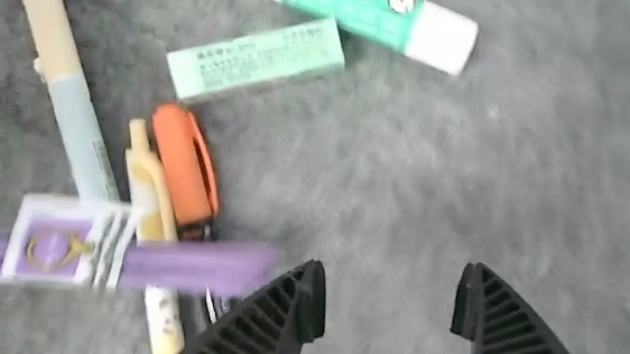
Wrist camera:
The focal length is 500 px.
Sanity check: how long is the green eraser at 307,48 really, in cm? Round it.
That's around 6 cm.
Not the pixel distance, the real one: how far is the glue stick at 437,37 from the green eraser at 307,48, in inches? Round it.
Close to 2 in.
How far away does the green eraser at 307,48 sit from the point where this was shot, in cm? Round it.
18 cm from the camera.
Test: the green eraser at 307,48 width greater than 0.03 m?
no
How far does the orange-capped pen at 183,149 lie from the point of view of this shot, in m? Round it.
0.18 m from the camera.
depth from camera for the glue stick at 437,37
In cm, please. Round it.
Approximately 18 cm.
